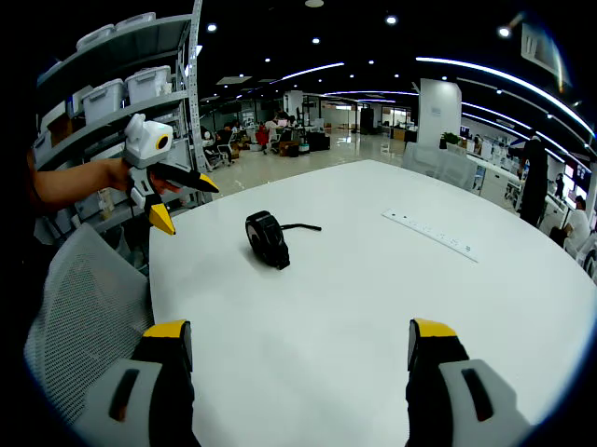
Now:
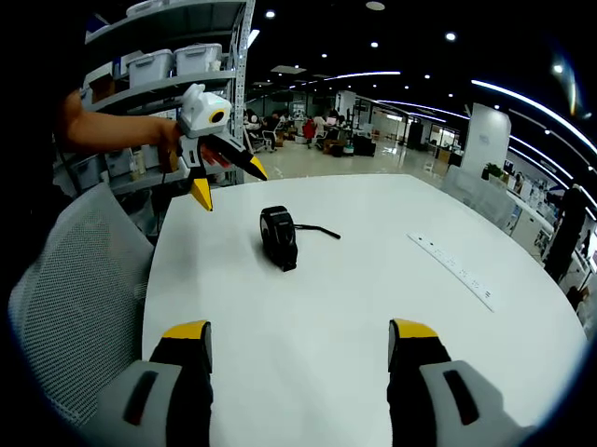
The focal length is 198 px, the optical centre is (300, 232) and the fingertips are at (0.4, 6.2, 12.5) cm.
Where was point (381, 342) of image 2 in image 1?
[381, 321]
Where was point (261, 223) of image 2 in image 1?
[248, 231]
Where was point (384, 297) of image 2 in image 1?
[376, 278]
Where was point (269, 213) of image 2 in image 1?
[254, 219]
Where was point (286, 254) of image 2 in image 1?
[278, 254]
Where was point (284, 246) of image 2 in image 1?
[275, 246]
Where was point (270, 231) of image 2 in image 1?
[260, 235]
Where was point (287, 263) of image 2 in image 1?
[281, 261]
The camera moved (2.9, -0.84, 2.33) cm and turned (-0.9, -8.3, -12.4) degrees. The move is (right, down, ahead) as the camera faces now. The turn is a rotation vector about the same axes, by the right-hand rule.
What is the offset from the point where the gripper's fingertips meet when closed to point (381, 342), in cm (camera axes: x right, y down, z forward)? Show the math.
In image 1: (381, 321)
Lens distortion: too large to triangulate
Depth ~ 22.6 cm
Right of the camera ~ 11.1 cm
Down from the camera ~ 15.2 cm
From the fingertips = (right, down, depth) - fingertips = (11.1, 15.2, 22.6) - (0.4, 6.2, 12.5) = (10.7, 9.0, 10.1) cm
Between the fingers? no
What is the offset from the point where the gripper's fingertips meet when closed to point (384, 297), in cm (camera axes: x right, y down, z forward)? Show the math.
In image 1: (376, 278)
Lens distortion: too large to triangulate
Depth ~ 29.5 cm
Right of the camera ~ 13.9 cm
Down from the camera ~ 10.9 cm
From the fingertips = (right, down, depth) - fingertips = (13.9, 10.9, 29.5) - (0.4, 6.2, 12.5) = (13.5, 4.7, 17.0) cm
Between the fingers? no
